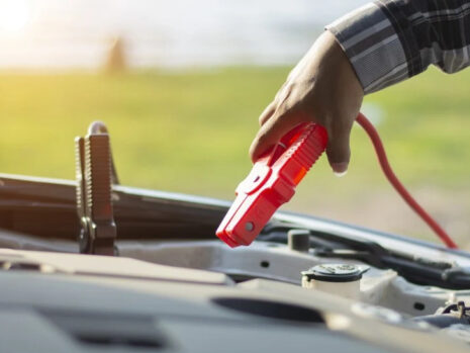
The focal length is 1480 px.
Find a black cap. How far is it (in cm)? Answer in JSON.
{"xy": [336, 272], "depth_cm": 150.0}
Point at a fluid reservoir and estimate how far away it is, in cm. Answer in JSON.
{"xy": [335, 278], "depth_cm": 149.1}
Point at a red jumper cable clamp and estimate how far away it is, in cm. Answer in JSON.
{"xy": [272, 183], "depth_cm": 137.5}
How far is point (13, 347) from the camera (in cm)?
97.7
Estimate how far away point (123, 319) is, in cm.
105.0
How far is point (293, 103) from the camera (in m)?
1.371
